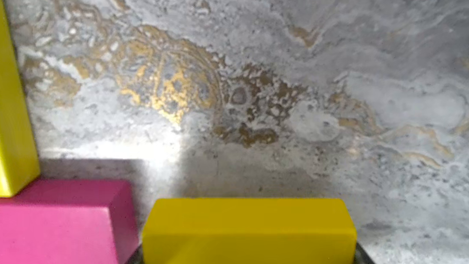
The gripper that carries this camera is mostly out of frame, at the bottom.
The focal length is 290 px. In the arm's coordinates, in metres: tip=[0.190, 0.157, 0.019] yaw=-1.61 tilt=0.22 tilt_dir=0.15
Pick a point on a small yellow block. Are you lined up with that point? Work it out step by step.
Small yellow block: at (248, 253)
Where the gripper would land: (253, 259)
Error right in the image ~ -0.001 m
Error up in the image ~ 0.012 m
Image right, in the arm's axes = (cos(yaw), sin(yaw)) = (cos(-1.61), sin(-1.61)) = (-0.039, -0.999)
Image up, in the arm's axes = (-sin(yaw), cos(yaw)) = (0.999, -0.039)
Move = error right * image right + error up * image up = -0.001 * (-0.039, -0.999) + 0.012 * (0.999, -0.039) = (0.012, 0.001) m
New position = tip + move = (0.190, 0.157) + (0.012, 0.001) = (0.202, 0.158) m
Length of the move = sqrt(0.012**2 + 0.001**2) = 0.012 m
Lined up (within 0.02 m)? 0.012 < 0.02, so yes
